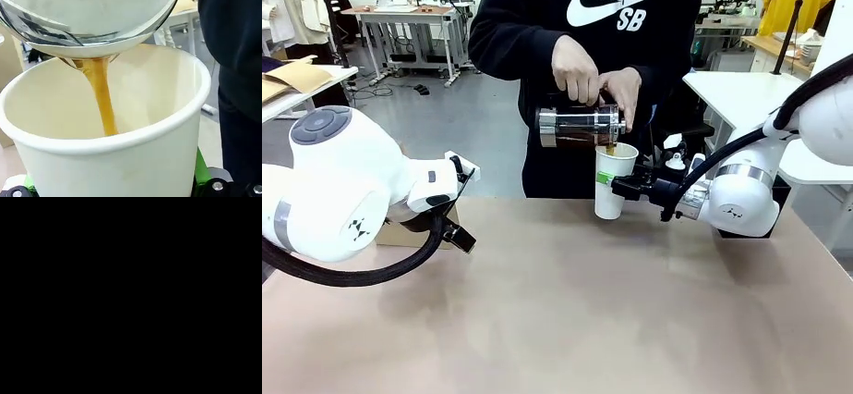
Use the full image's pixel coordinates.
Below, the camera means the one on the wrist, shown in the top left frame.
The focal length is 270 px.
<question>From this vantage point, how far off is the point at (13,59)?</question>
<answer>50.6 centimetres</answer>
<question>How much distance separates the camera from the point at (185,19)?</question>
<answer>165.6 centimetres</answer>
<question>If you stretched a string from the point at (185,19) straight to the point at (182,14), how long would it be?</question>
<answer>6.1 centimetres</answer>
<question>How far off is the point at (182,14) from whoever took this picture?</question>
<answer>160.4 centimetres</answer>
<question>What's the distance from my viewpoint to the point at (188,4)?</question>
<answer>170.9 centimetres</answer>
